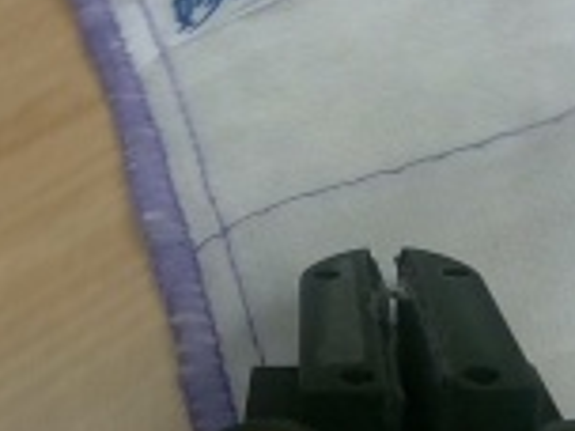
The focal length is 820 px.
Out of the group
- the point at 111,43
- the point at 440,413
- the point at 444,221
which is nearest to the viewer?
the point at 440,413

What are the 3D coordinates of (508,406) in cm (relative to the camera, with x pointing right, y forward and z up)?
(2.0, 7.3, -1.7)

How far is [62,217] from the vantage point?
130 mm

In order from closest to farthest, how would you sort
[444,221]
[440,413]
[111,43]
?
[440,413]
[444,221]
[111,43]

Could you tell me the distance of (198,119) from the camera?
0.448ft

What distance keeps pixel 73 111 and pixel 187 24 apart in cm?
2.5

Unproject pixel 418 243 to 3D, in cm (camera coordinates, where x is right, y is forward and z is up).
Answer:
(1.9, 12.1, -0.4)

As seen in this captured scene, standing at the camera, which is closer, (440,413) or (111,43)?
(440,413)

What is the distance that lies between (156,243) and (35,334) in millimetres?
22

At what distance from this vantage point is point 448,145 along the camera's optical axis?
0.422ft

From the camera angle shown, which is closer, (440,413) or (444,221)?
(440,413)

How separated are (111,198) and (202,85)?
0.025m

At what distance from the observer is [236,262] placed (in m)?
0.123

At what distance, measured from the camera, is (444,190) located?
12.5 cm

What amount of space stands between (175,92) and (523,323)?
0.068 m

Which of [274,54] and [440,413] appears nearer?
[440,413]

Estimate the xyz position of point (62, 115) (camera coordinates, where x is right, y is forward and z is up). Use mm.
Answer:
(-37, 140, 16)

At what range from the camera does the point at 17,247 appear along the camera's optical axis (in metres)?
0.128

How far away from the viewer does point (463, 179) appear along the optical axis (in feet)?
0.411

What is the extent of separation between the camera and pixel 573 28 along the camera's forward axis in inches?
5.41

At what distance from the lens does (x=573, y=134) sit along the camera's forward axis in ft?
0.417

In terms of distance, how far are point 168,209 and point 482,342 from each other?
6.3 centimetres

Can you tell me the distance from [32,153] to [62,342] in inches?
1.37
